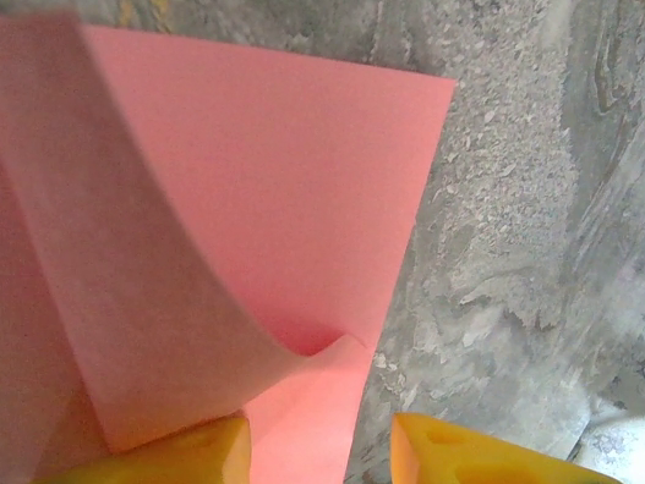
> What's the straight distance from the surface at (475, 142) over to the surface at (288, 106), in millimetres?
approx. 55 mm
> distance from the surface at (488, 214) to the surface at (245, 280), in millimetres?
approx. 78 mm
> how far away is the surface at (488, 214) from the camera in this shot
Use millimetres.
approx. 128 mm
